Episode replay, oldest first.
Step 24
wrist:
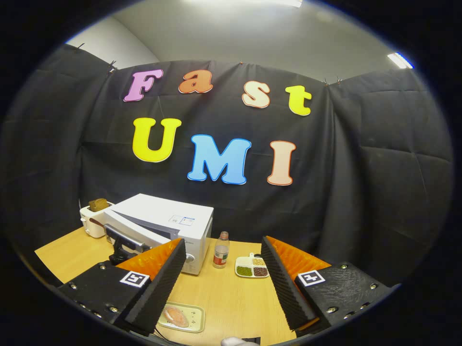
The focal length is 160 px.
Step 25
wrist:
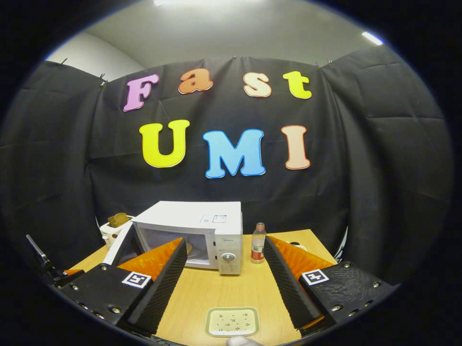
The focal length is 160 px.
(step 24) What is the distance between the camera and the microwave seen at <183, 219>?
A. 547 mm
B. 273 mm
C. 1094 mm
A. 547 mm
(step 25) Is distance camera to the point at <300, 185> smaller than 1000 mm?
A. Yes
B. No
A. Yes
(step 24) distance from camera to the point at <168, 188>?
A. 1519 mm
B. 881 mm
B. 881 mm
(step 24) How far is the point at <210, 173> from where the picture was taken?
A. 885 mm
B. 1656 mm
A. 885 mm
